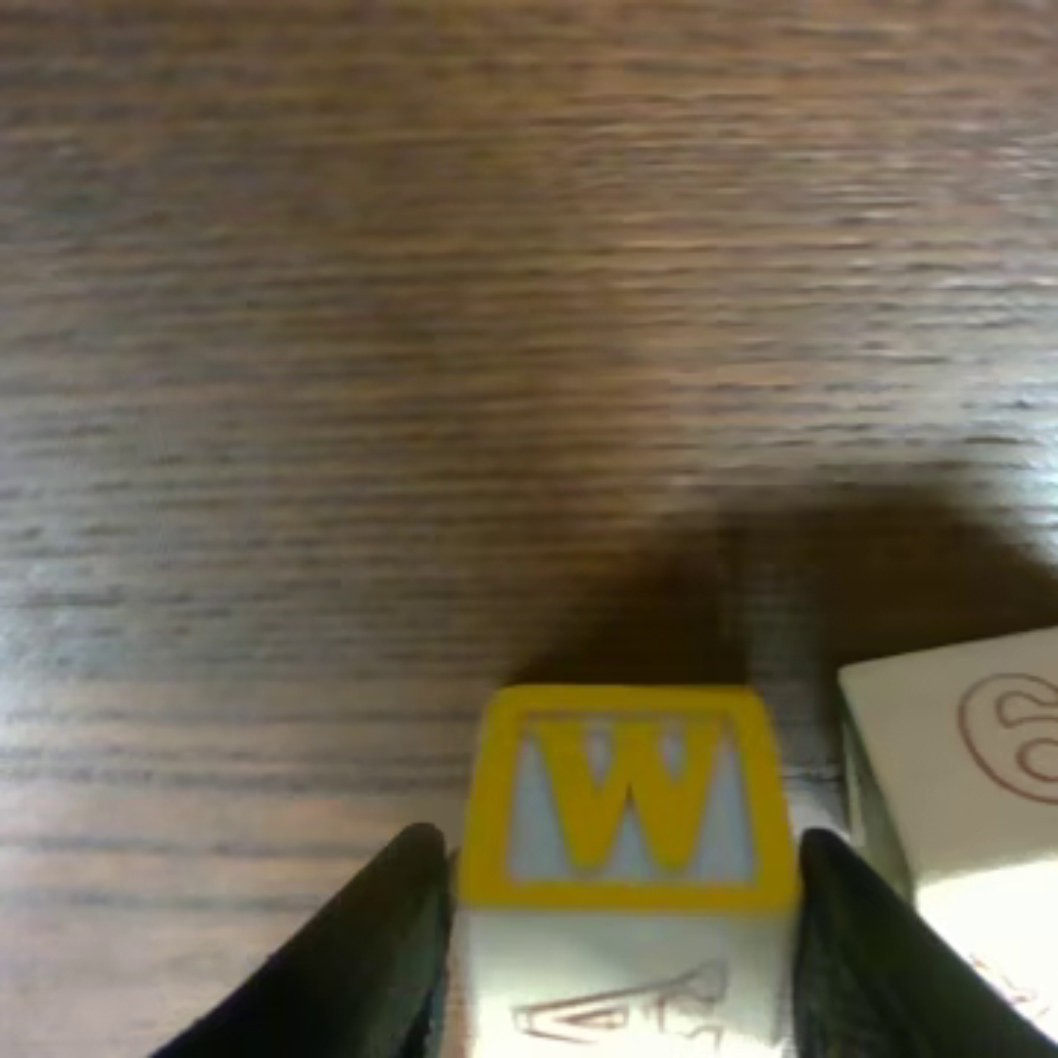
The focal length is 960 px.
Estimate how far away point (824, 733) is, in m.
0.111
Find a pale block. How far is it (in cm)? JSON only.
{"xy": [627, 856], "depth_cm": 8.3}
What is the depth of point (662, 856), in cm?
8.3
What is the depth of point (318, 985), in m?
0.063
